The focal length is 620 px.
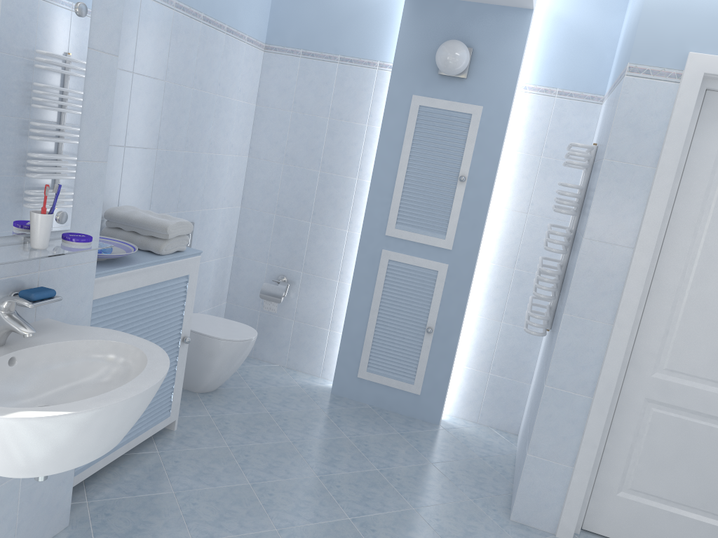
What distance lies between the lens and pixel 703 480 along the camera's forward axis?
8.90 feet

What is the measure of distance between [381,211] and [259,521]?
6.10ft

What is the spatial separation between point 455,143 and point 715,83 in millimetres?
1348

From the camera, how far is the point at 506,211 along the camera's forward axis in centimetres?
365

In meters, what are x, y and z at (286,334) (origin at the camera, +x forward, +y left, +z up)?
(4.16, 0.49, -0.44)

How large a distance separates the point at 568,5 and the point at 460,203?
1.22m

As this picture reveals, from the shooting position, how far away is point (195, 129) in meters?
3.39

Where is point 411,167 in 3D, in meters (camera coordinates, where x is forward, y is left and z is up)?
(3.58, -0.30, 0.58)

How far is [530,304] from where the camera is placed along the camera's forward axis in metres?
3.12

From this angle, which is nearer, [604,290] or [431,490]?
[604,290]

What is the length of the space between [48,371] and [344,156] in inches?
97.7

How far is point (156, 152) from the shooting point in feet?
10.2

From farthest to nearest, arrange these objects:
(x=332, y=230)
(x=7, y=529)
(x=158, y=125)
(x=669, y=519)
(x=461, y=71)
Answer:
(x=332, y=230), (x=461, y=71), (x=158, y=125), (x=669, y=519), (x=7, y=529)

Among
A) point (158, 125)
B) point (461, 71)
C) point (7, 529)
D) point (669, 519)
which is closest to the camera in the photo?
point (7, 529)

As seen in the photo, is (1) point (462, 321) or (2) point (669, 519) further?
(1) point (462, 321)

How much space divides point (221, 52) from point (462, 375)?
2.37m

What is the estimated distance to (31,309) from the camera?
6.07 feet

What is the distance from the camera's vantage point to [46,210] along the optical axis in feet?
5.93

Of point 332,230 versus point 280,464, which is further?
point 332,230

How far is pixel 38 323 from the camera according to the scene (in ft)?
6.11

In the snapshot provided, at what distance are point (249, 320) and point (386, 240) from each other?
3.87 feet

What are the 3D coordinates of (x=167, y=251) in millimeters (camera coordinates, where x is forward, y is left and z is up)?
(2700, 833, 75)

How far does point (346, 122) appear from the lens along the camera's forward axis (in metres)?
3.85
